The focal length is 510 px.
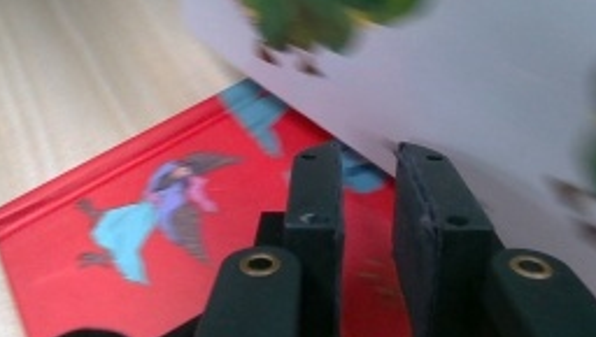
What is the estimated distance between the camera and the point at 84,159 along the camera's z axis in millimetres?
155

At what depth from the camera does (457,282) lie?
6.7 centimetres

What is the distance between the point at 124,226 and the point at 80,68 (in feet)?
0.238

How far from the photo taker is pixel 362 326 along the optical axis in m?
0.115

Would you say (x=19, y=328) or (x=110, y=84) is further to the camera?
(x=110, y=84)

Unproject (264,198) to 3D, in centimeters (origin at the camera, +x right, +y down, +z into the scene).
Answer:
(-0.9, 0.8, 13.3)

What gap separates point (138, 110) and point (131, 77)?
1.5cm

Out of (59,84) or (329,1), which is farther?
(59,84)

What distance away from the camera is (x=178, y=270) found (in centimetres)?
12.5

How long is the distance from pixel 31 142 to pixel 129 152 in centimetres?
3.9

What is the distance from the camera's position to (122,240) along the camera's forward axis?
130mm

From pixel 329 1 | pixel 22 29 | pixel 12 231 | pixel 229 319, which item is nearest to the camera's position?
pixel 229 319

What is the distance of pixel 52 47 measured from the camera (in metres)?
0.182

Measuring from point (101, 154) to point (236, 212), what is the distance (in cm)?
4.4

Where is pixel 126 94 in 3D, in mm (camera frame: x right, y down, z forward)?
(-56, -25, 168)

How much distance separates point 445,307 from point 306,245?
0.068 feet

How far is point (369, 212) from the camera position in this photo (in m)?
0.129

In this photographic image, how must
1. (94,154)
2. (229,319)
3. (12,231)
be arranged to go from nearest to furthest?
(229,319), (12,231), (94,154)

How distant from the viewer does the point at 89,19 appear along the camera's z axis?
0.189 meters

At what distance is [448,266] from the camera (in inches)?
2.62

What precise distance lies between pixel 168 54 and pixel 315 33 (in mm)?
81

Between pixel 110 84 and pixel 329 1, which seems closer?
pixel 329 1

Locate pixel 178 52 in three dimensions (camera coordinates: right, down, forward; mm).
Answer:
(-42, -41, 178)
